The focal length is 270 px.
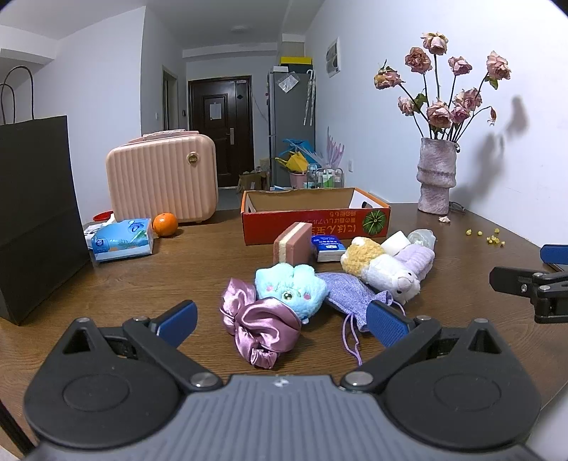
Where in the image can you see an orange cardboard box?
[316, 222]

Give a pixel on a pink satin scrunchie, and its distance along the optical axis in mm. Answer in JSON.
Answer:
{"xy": [261, 325], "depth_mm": 260}

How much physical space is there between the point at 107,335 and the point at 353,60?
2.211 meters

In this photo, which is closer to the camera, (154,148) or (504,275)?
(504,275)

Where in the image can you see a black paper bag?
(36, 213)

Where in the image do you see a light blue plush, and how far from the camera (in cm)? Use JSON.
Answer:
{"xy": [289, 287], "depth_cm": 31.3}

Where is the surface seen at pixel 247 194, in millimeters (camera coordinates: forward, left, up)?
(721, 98, 118)

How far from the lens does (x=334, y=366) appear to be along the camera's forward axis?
0.832 feet

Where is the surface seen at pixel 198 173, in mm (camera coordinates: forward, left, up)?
(635, 213, 161)

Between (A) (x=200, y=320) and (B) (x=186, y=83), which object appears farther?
(B) (x=186, y=83)

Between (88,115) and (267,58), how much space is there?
3281mm

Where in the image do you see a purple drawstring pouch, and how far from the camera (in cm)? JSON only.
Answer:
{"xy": [350, 298], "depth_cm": 31.1}

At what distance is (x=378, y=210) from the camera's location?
1.816 ft

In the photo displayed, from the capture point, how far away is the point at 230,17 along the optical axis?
2643 mm

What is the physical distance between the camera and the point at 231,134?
4.597 metres

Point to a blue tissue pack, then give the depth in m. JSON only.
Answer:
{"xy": [328, 246], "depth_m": 0.475}

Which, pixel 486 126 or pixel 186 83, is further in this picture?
pixel 186 83

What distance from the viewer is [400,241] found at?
1.396 ft

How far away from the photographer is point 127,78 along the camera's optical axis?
6.961 feet

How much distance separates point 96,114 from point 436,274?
10.783 feet

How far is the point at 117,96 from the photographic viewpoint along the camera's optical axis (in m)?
2.173

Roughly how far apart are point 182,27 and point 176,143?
11.978ft

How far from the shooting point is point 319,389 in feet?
0.183
